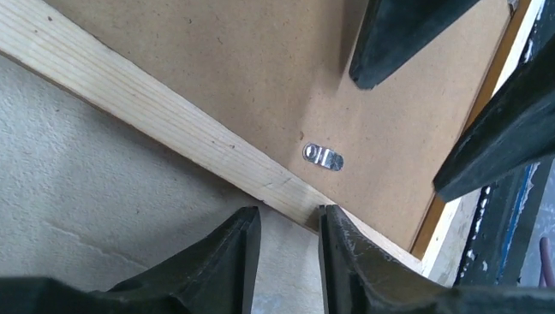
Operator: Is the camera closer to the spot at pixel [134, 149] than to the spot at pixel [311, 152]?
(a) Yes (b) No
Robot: (a)
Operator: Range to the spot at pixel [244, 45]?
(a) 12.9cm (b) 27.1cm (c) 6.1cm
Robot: (a)
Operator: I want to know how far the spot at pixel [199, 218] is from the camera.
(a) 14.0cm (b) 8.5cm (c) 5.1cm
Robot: (a)
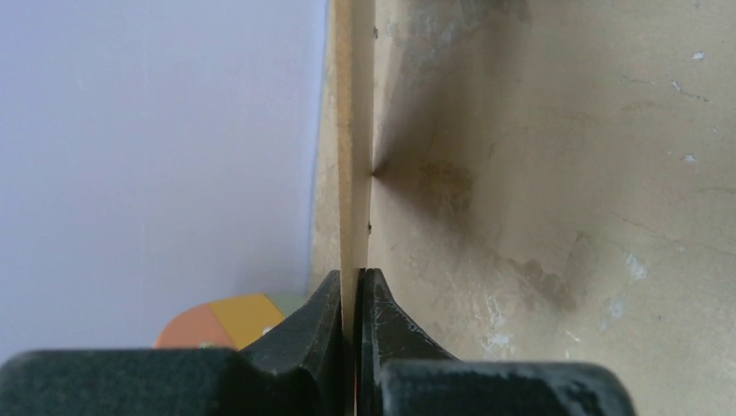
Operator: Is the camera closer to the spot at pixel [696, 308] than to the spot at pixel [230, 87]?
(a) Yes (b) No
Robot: (a)
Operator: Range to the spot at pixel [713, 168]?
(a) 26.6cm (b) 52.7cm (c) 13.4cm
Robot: (a)
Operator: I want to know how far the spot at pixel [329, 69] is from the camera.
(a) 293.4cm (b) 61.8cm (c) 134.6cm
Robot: (b)
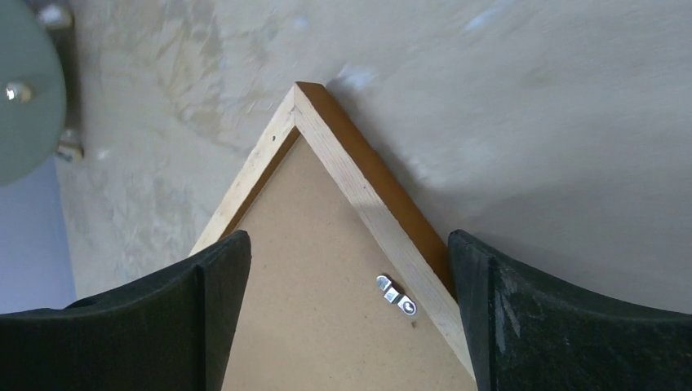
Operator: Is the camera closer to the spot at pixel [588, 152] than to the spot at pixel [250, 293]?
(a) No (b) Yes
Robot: (b)
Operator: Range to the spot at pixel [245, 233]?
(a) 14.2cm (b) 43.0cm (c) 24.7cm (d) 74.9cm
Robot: (a)
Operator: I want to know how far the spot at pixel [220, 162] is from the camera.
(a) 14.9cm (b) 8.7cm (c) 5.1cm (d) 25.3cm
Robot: (d)
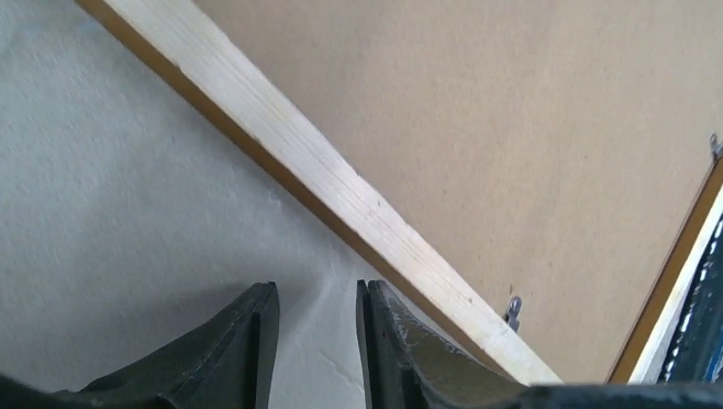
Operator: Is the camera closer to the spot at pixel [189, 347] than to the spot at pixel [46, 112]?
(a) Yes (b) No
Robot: (a)
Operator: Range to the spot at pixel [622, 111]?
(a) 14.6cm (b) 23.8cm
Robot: (b)
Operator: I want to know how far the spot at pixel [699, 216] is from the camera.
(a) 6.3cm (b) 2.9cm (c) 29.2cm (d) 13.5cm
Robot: (c)
